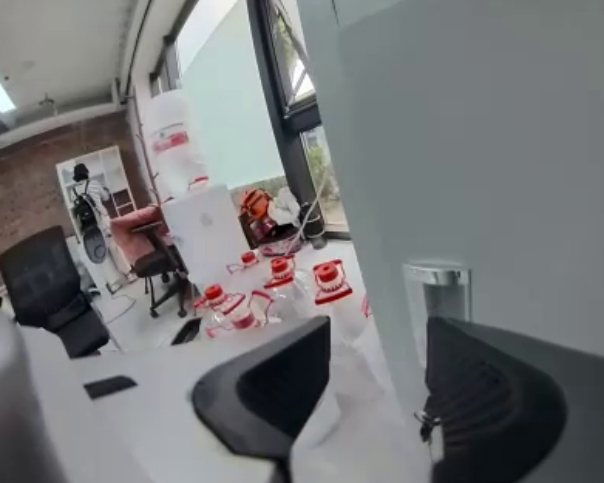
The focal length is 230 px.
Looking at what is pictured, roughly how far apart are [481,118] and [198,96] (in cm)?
261.8

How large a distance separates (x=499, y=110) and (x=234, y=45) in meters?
1.975

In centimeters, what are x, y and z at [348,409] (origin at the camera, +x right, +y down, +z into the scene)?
(11.5, 53.9, 66.9)

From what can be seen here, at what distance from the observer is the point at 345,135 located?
0.129 metres

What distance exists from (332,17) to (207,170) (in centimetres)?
123.0

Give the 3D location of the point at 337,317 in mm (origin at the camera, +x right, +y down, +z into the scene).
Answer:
(95, 220, 667)

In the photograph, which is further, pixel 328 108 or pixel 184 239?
pixel 184 239

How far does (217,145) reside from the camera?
2.086 metres

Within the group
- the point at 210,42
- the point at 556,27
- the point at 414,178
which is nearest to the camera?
the point at 556,27

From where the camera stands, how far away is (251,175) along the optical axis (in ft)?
6.066

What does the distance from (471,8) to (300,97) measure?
1261 mm

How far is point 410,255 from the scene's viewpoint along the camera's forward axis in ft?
0.439

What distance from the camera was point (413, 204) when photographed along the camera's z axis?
0.116 m

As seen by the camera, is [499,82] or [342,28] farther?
[342,28]

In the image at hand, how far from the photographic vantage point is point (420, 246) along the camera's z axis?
0.125 meters

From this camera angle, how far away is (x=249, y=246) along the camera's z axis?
133.4 cm

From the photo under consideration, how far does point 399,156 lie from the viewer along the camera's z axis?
0.359 feet

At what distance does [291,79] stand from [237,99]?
2.000 ft

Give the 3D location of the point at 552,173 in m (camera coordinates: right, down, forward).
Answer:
(0.101, -0.025, 0.057)

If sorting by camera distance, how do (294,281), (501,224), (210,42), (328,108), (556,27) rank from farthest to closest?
(210,42), (294,281), (328,108), (501,224), (556,27)

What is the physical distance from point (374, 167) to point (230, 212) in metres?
1.172

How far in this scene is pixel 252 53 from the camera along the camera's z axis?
1.275m

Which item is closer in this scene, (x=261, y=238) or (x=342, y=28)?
(x=342, y=28)
